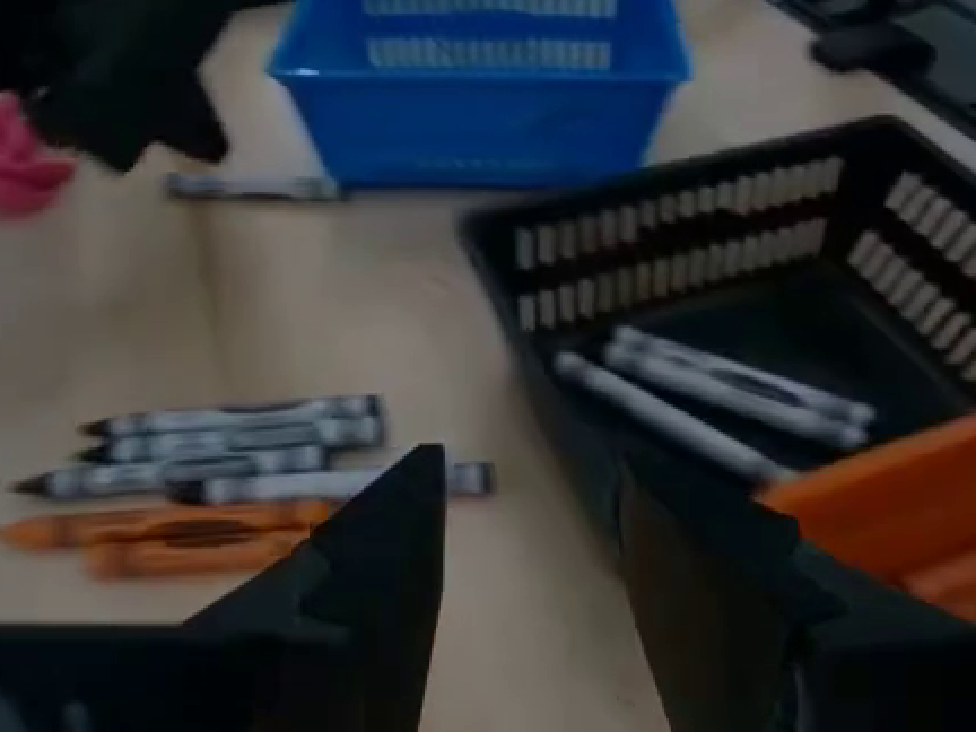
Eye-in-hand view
> Suppose another picture is butted against this photo's right edge. Is the loose crayons at (213, 489) nearer that shared border than the opposite edge?
no
> Is the black tray at (834, 306) closer to the left or right edge of the photo?
right
